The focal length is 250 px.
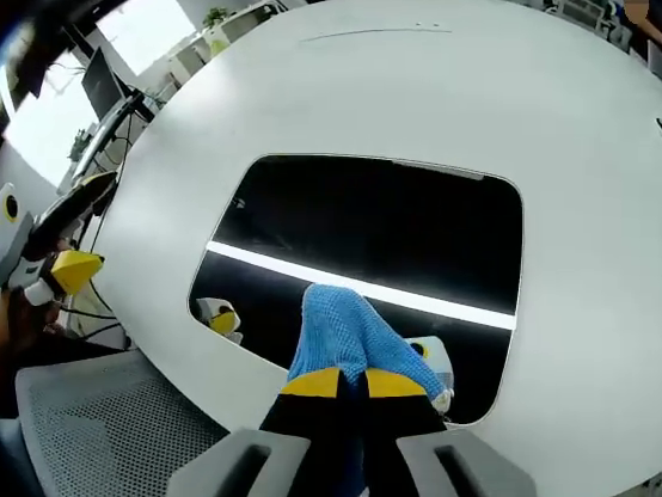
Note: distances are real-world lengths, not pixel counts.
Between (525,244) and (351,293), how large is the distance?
119 millimetres

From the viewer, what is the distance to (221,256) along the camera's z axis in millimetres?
195

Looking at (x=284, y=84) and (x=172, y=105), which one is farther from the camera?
(x=172, y=105)

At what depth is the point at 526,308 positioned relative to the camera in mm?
115

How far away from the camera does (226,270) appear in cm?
18.8

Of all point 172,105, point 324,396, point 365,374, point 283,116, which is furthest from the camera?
point 172,105

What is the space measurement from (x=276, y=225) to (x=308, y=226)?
2.8 cm

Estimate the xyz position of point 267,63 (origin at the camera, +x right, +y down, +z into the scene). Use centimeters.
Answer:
(-12.0, -34.1, 36.2)

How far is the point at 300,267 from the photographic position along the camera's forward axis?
16.8 cm

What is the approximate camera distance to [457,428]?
0.100m

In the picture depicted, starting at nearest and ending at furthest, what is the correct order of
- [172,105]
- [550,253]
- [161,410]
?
[550,253], [161,410], [172,105]

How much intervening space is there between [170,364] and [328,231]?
18.3 cm

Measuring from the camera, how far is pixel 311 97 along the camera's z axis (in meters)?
0.259

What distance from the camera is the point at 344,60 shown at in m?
0.284

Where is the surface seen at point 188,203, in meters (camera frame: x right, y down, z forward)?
(-0.161, -0.052, 0.249)

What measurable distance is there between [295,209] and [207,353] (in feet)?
0.434

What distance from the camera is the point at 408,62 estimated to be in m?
0.244

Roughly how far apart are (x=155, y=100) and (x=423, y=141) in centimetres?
486.3

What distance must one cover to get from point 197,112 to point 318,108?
274 mm

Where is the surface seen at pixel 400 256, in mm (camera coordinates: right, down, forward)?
(43, 5, 150)

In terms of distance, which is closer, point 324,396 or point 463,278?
point 324,396

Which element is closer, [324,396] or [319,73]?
[324,396]

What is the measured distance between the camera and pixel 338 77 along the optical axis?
0.264m
